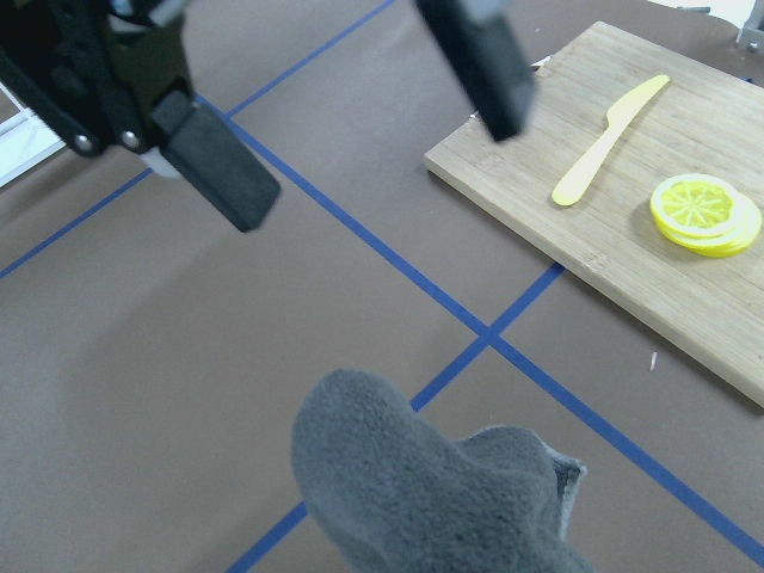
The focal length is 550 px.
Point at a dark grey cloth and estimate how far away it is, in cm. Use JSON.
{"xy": [351, 444], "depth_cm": 16.9}
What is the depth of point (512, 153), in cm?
47.9
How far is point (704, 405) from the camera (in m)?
0.35
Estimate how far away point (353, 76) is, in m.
0.61
